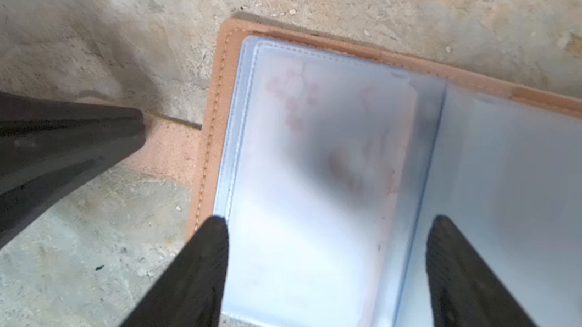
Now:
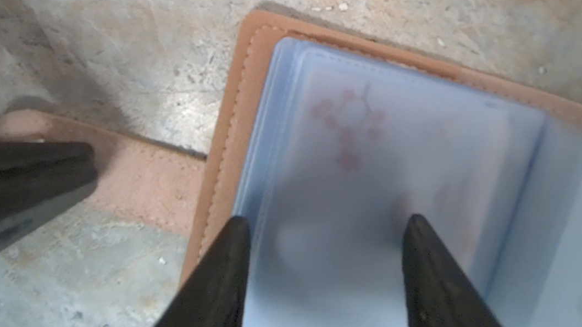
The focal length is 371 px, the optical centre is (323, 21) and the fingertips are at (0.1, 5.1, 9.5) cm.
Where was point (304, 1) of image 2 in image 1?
[264, 10]
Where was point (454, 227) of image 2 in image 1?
[379, 173]
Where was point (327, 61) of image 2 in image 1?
[277, 50]
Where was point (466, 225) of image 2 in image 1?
[389, 172]
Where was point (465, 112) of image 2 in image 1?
[377, 82]
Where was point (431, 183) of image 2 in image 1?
[358, 139]
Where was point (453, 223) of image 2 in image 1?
[378, 171]
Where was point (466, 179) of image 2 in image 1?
[385, 135]
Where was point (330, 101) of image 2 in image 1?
[278, 78]
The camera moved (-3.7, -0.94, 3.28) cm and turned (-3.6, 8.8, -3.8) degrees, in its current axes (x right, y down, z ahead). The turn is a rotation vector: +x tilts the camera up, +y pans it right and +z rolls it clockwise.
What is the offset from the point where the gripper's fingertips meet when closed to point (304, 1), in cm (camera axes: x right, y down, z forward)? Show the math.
In image 1: (264, 10)
Lens distortion: small
Without the rotation = (264, 10) rotated by (3.6, -8.8, 3.8) degrees = (205, -20)
Shift in x = 205 - 304 = -99 px
Pixels from centre = 205 - 323 = -118 px
Depth = (focal length * move right - pixels from centre * move ahead) / shift = (371 * (-3.7) - (-118) * 3.28) / (-99) = (-1372.7 - (-387.04)) / (-99) = -985.66 / (-99) = 10.0 cm
Right of the camera = (x - centre x) * depth / focal length = (304 - 323) * 10.0 / 371 = -0.5 cm
Down from the camera = (y - centre y) * depth / focal length = (1 - 21) * 10.0 / 371 = -0.5 cm
Offset = (right, down, depth) - fingertips = (-0.5, -0.5, 10.0) - (0.1, 5.1, 9.5) = (-0.6, -5.6, 0.5) cm
Between the fingers? no
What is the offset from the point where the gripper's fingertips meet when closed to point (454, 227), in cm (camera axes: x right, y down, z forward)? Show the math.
In image 1: (379, 173)
Lens distortion: small
Without the rotation = (379, 173) rotated by (3.6, -8.8, 3.8) degrees = (312, 147)
Shift in x = 312 - 454 = -142 px
Pixels from centre = 312 - 323 = -11 px
Depth = (focal length * move right - pixels from centre * move ahead) / shift = (371 * (-3.7) - (-11) * 3.28) / (-142) = (-1372.7 - (-36.08)) / (-142) = -1336.62 / (-142) = 9.4 cm
Right of the camera ~ 3.3 cm
Down from the camera ~ 4.8 cm
Offset = (right, down, depth) - fingertips = (3.3, 4.8, 9.4) - (0.1, 5.1, 9.5) = (3.2, -0.3, -0.1) cm
Between the fingers? maybe
